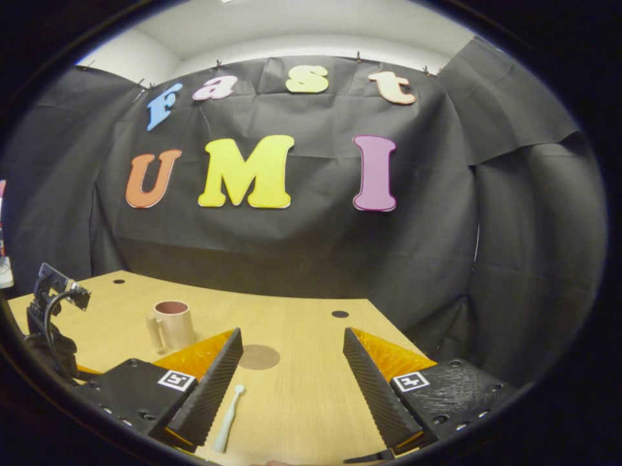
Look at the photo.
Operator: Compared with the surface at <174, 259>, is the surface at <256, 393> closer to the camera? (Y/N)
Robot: Y
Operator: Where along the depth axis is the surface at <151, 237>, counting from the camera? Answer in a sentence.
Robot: Along the camera's viewing axis, the surface at <151, 237> is 0.698 m out.
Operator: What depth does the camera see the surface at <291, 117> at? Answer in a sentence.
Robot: Measured from the camera, the surface at <291, 117> is 0.749 m away.
